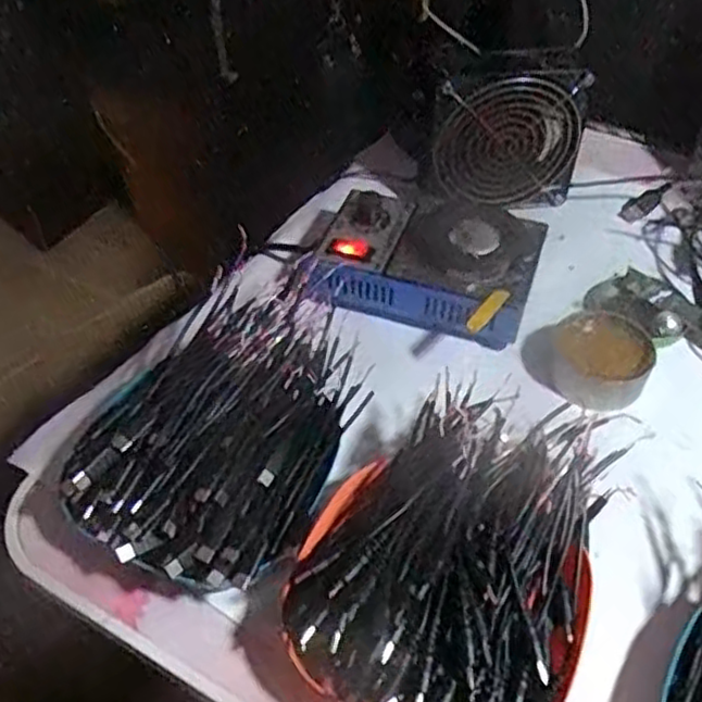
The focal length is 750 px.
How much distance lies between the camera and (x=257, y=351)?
43.6 centimetres

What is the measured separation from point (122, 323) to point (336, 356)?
1.494 feet

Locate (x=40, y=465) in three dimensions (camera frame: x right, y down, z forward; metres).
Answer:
(-0.182, 0.067, 0.442)

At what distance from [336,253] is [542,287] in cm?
15.6

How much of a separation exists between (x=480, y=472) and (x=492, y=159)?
289 mm

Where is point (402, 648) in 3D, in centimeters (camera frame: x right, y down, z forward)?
(2.2, 12.9, 32.7)

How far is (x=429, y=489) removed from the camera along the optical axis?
14.52 inches

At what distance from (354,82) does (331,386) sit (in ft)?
1.509

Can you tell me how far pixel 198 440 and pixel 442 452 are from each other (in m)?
0.129

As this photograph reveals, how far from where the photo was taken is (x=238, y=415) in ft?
1.358

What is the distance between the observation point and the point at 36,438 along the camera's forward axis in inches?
18.40

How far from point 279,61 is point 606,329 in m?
0.449

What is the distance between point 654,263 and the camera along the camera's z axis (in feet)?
1.922

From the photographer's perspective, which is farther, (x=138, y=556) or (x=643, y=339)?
(x=643, y=339)

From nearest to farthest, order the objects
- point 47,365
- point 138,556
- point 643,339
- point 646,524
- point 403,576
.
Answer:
1. point 403,576
2. point 138,556
3. point 646,524
4. point 643,339
5. point 47,365

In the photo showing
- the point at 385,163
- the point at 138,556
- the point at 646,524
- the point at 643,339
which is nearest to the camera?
the point at 138,556

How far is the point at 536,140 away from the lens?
0.574 metres

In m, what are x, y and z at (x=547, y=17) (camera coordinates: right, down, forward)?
(0.170, -0.288, 0.651)

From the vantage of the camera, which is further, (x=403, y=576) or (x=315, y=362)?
(x=315, y=362)

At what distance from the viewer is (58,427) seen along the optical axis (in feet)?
1.529

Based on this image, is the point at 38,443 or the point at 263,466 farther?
the point at 38,443

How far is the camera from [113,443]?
0.387 m

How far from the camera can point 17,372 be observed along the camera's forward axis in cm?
77.5
